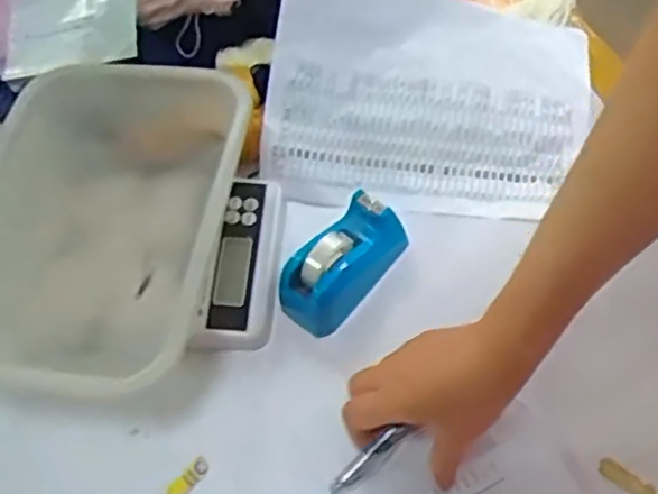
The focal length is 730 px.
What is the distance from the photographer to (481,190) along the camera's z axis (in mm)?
650

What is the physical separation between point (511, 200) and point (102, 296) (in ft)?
1.17

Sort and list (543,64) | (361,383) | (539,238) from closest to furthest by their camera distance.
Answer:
(539,238)
(361,383)
(543,64)

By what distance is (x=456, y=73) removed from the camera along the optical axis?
0.67m

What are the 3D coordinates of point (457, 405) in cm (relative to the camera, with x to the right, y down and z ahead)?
(8.4, 10.4, 47.4)

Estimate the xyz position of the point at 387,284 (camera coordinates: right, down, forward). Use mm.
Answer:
(49, 32, 617)

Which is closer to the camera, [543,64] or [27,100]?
[27,100]

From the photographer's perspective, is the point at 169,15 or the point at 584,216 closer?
the point at 584,216

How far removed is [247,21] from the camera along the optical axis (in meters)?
0.69

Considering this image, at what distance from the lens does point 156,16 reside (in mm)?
704

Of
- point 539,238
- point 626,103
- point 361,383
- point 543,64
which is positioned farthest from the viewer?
point 543,64

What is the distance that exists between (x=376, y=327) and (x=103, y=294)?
0.22 meters

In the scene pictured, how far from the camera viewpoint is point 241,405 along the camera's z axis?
59.3cm

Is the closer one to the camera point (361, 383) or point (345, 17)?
point (361, 383)

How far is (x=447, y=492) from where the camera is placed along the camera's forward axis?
52.2 cm

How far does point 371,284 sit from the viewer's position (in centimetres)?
61.0

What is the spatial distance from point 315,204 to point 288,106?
9.4cm

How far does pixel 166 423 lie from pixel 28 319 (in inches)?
5.32

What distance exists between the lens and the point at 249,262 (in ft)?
2.04

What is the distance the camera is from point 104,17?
705mm

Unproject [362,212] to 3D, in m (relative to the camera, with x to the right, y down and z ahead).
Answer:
(0.027, -0.028, 0.592)

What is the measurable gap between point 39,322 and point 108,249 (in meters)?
0.08

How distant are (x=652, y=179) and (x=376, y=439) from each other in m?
0.26
